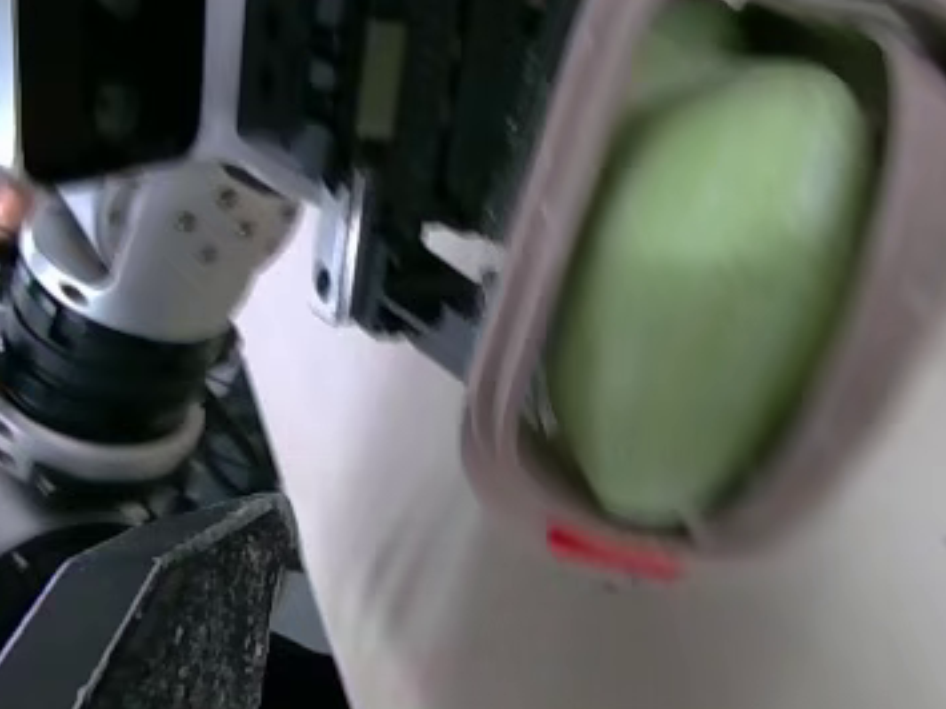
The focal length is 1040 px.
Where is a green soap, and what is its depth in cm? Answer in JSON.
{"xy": [696, 318], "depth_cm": 9.8}
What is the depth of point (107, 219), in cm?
25.8
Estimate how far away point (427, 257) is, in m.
0.185
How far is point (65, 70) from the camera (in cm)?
14.6
